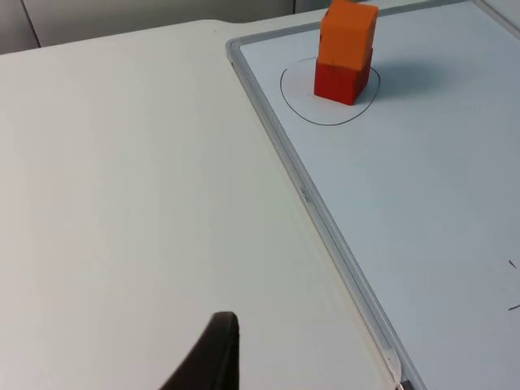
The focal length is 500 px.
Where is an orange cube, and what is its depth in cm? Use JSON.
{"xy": [347, 30], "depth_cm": 52.2}
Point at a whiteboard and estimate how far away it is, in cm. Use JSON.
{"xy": [416, 179], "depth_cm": 51.6}
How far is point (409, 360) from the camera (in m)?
0.394
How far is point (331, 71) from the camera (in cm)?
56.7
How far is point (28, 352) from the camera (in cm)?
40.8
